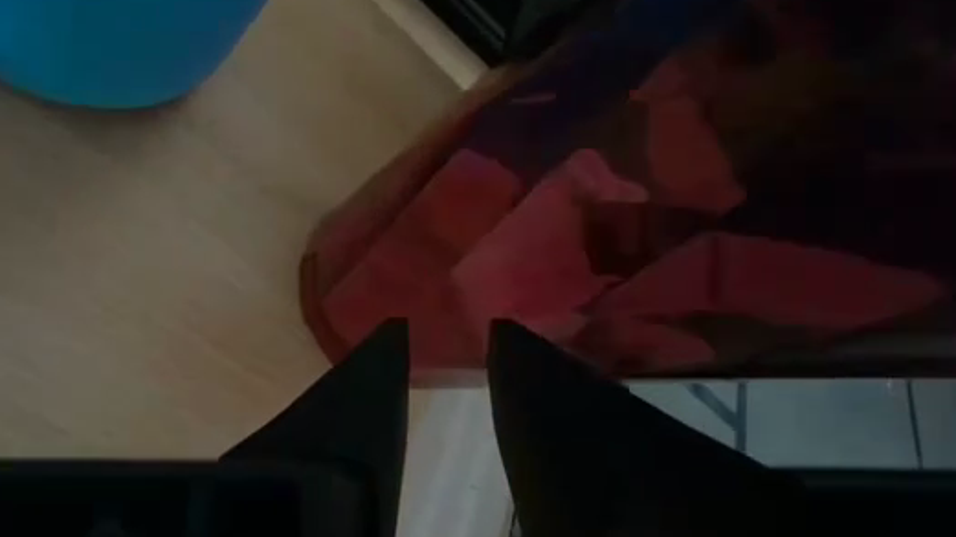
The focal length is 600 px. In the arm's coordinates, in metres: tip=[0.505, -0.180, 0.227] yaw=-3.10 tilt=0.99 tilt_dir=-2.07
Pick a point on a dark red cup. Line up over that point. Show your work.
Dark red cup: at (689, 189)
Spot straight below the gripper: (257, 418)
Error right in the image ≈ 0.011 m
Error up in the image ≈ 0.019 m
Image right, in the arm's axes = (cos(yaw), sin(yaw)) = (cos(-3.10), sin(-3.10)) = (-0.999, -0.042)
Image up, in the arm's axes = (-sin(yaw), cos(yaw)) = (0.042, -0.999)
Move = error right · image right + error up · image up = 0.011 · (-0.999, -0.042) + 0.019 · (0.042, -0.999) = (-0.010, -0.019) m
New position = tip + move = (0.505, -0.180) + (-0.010, -0.019) = (0.495, -0.199) m
Distance to move = √((-0.010)² + (-0.019)²) = 0.021 m
Lined up before moving (within 0.02 m)? 0.021 ≥ 0.02, so no
